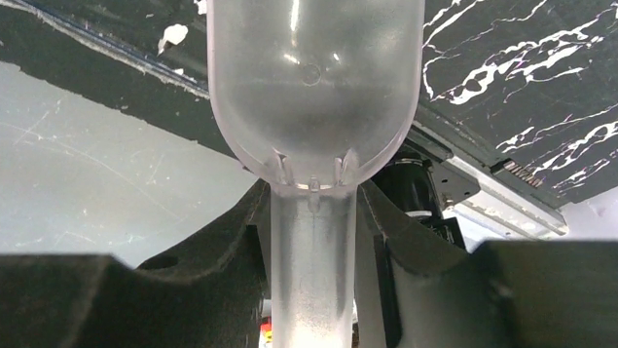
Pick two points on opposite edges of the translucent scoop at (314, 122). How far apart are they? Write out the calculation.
Actual size ≈ 5.4 cm
Opposite edges: (218, 122), (410, 122)
Apparent size = 410 - 218 = 192 px
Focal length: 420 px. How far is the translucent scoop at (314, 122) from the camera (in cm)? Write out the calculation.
Depth = focal length * actual size / apparent size = 420 * 5.4 / 192 = 11.8 cm
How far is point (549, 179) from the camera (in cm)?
44.3
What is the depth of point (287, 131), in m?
0.115
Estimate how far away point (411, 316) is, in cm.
5.4
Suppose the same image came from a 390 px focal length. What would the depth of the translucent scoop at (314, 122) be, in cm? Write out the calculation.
Depth = focal length * actual size / apparent size = 390 * 5.4 / 192 = 11.0 cm
